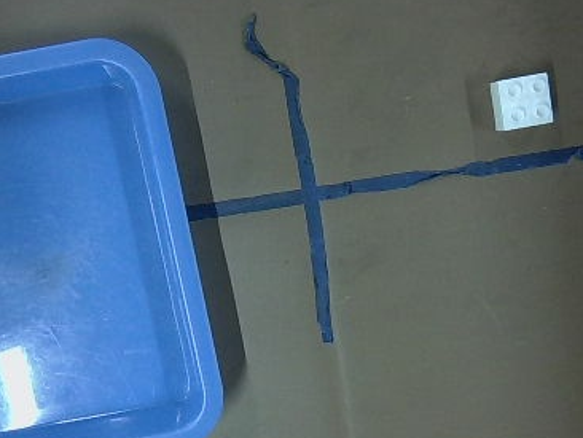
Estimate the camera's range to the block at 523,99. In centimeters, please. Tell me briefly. Roughly 46.2 centimetres.
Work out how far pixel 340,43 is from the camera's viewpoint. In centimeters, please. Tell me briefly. Somewhere near 47.6 centimetres.
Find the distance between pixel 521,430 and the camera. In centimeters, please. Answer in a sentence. It's 51.2 centimetres away.
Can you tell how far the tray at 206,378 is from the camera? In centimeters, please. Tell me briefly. Somewhere near 47.2 centimetres.
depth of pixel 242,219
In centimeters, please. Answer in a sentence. I'd estimate 49.0 centimetres.
